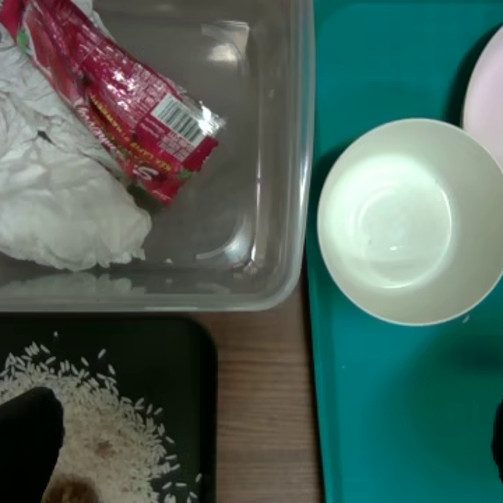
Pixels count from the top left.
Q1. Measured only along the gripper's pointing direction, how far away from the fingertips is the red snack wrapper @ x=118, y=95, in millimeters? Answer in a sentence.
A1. The approach depth from the fingertips to the red snack wrapper @ x=118, y=95 is about 191 mm.

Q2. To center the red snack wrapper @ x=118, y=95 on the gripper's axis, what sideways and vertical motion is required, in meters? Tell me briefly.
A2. Shift 0.089 m left and 0.041 m up.

